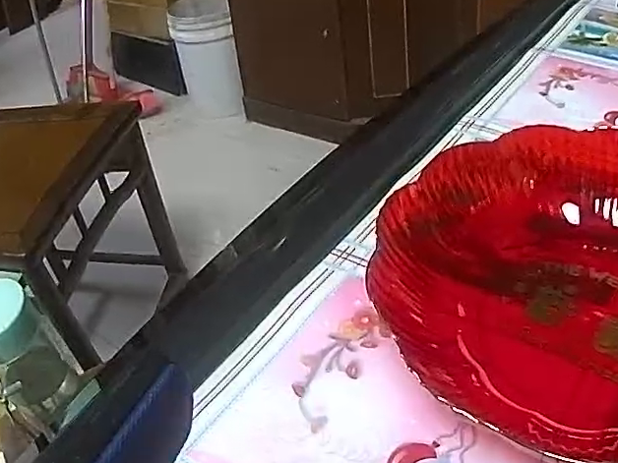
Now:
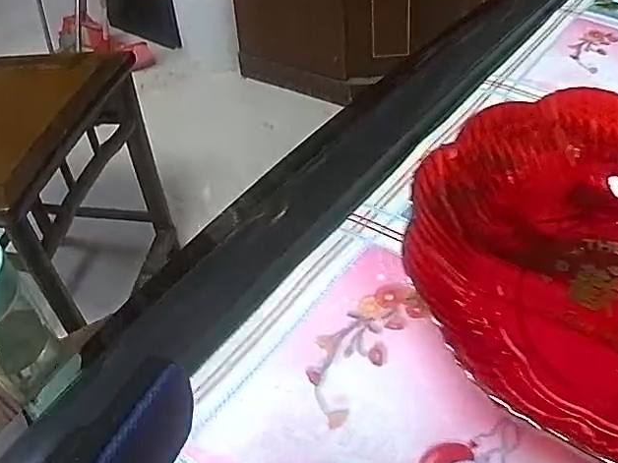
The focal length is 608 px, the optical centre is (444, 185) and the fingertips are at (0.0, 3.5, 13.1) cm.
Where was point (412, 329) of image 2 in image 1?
[384, 347]
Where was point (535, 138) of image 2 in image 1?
[494, 173]
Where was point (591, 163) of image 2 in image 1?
[550, 193]
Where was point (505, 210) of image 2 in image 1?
[468, 239]
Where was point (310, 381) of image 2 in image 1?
[295, 394]
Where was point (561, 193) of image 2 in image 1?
[521, 221]
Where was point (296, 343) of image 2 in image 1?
[284, 361]
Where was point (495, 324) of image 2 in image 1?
[456, 341]
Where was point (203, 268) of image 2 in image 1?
[206, 297]
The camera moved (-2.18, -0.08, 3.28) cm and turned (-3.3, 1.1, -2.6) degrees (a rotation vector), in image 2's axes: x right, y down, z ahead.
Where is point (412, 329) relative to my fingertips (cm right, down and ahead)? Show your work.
Match in image 1: (384, 347)
Lens distortion: small
Without the rotation = (384, 347) rotated by (3.3, -1.1, 2.6) degrees = (367, 307)
Shift in x = 367 - 412 = -45 px
Pixels from centre = 367 - 444 = -77 px
Depth = (focal length × move right - pixels from centre × move ahead) / shift = (608 × (-2.18) - (-77) × 3.28) / (-45) = (-1325.44 - (-252.56)) / (-45) = -1072.88 / (-45) = 23.8 cm
Right of the camera = (x - centre x) × depth / focal length = (412 - 444) × 23.8 / 608 = -1.3 cm
Down from the camera = (y - centre y) × depth / focal length = (329 - 185) × 23.8 / 608 = 5.6 cm
From the fingertips = (right, down, depth) - fingertips = (-1.3, 5.6, 23.8) - (0.0, 3.5, 13.1) = (-1.3, 2.1, 10.7) cm
Between the fingers? no
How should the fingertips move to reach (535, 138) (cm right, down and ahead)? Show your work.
Match in image 1: (494, 173)
Lens distortion: small
Without the rotation = (494, 173) rotated by (3.3, -1.1, 2.6) degrees = (484, 140)
Shift in x = 484 - 535 = -51 px
Pixels from centre = 484 - 444 = 40 px
Depth = (focal length × move right - pixels from centre × move ahead) / shift = (608 × (-2.18) - 40 × 3.28) / (-51) = (-1325.44 - 131.2) / (-51) = -1456.64 / (-51) = 28.6 cm
Right of the camera = (x - centre x) × depth / focal length = (535 - 444) × 28.6 / 608 = 4.3 cm
Down from the camera = (y - centre y) × depth / focal length = (138 - 185) × 28.6 / 608 = -2.2 cm
From the fingertips = (right, down, depth) - fingertips = (4.3, -2.2, 28.6) - (0.0, 3.5, 13.1) = (4.3, -5.7, 15.5) cm
Between the fingers? no
